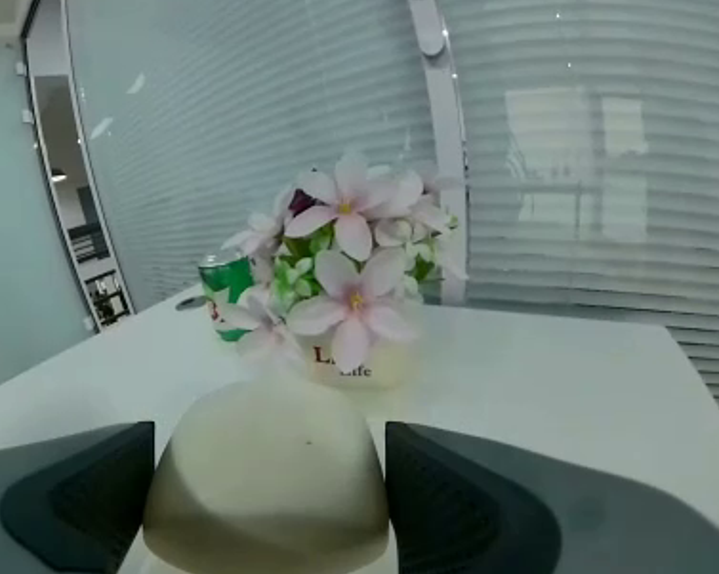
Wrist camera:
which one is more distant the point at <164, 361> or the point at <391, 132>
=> the point at <391, 132>
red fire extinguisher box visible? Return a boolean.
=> false
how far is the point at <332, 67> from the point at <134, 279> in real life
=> about 37.4 inches
